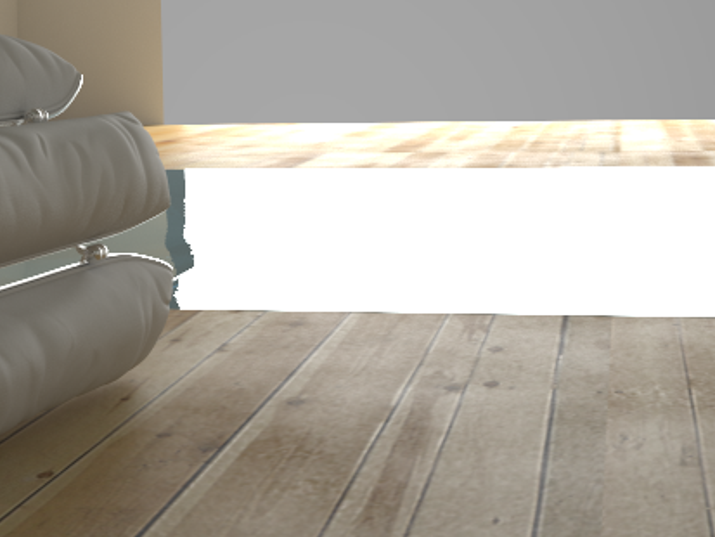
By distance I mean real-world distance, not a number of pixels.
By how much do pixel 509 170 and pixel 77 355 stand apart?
9.91 feet

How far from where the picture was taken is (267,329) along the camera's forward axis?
2030 mm

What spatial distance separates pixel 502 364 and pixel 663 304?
0.47 meters

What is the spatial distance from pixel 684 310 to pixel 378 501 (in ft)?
3.13

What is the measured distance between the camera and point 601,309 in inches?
84.4

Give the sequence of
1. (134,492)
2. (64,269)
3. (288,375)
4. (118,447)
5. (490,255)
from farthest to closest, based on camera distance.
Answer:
(490,255) > (288,375) > (64,269) > (118,447) > (134,492)

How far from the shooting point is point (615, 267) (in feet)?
8.28

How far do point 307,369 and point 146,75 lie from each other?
5748mm

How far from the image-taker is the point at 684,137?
5719mm

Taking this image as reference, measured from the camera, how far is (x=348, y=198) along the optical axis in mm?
3711

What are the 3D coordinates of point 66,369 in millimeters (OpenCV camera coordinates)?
(-280, 96, 1486)

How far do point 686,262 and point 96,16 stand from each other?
5259mm

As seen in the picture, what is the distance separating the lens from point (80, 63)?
7401 mm

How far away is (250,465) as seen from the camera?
4.56 ft

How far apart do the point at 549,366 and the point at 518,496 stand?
508 mm

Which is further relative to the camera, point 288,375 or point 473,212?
point 473,212

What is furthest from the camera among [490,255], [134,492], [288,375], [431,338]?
[490,255]

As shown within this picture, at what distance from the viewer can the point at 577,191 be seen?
149 inches

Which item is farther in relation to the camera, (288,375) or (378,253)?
(378,253)

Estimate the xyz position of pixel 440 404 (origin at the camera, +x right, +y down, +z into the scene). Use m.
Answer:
(0.08, 0.14, 1.61)

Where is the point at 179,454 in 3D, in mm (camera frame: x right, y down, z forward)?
(-164, 169, 1427)

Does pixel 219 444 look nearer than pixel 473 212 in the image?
Yes

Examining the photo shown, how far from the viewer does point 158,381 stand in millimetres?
1730
